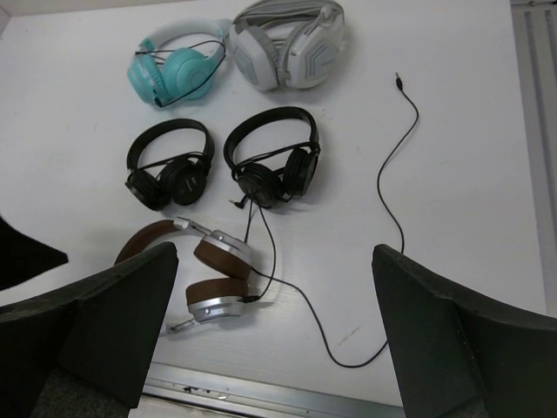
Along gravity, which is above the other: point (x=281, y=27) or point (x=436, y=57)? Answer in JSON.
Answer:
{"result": "point (x=281, y=27)"}
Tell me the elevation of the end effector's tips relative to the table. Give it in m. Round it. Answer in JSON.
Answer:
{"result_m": 0.33}
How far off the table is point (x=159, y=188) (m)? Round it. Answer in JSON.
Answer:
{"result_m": 0.05}
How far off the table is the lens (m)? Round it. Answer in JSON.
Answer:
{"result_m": 0.47}
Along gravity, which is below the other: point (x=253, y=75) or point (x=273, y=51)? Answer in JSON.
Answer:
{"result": "point (x=253, y=75)"}
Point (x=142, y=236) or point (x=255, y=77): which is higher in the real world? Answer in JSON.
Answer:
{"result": "point (x=255, y=77)"}
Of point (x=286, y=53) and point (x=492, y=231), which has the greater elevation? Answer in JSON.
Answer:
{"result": "point (x=286, y=53)"}
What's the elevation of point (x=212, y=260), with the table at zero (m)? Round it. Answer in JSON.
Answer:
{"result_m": 0.07}
